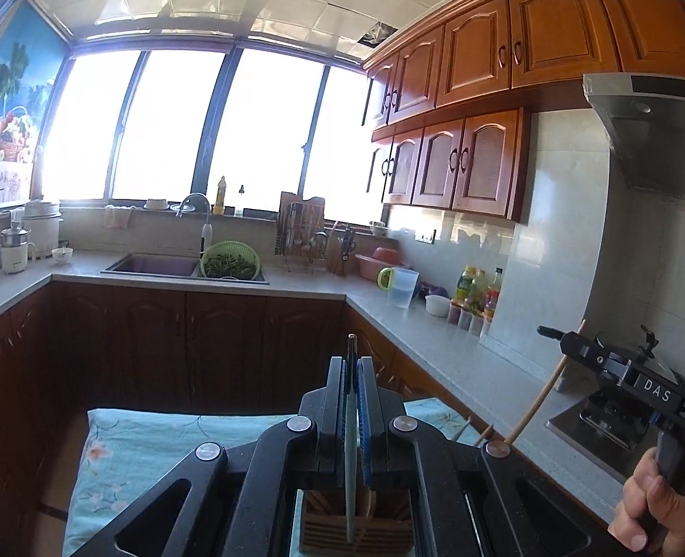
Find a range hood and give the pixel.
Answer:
[674, 133]

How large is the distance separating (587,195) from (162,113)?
217.6 cm

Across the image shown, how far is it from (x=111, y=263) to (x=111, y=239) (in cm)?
30.0

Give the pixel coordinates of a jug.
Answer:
[401, 289]

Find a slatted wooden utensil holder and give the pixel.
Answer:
(328,533)

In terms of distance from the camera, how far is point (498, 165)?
37.29 inches

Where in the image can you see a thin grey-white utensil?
[349, 467]

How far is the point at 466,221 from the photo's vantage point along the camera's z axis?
147.7cm

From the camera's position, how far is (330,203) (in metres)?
2.03

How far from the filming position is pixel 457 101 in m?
0.98

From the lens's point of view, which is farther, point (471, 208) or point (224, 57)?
point (224, 57)

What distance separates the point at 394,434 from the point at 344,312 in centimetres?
131.8

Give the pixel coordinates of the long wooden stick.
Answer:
(544, 395)

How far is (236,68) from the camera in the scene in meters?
1.51

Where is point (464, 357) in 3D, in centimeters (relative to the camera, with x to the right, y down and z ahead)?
(38.2, 24.4, 85.7)

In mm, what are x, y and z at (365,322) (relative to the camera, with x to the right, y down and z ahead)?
(92, 176, 1182)

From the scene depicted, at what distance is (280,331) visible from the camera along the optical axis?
130.5cm

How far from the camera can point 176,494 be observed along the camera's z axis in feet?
0.15

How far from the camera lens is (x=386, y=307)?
1.28 m

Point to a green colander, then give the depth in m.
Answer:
(230, 260), 1.426 m

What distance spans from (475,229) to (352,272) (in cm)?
78.2

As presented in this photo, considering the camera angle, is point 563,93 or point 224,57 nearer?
point 563,93

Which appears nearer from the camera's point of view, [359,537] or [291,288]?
[359,537]
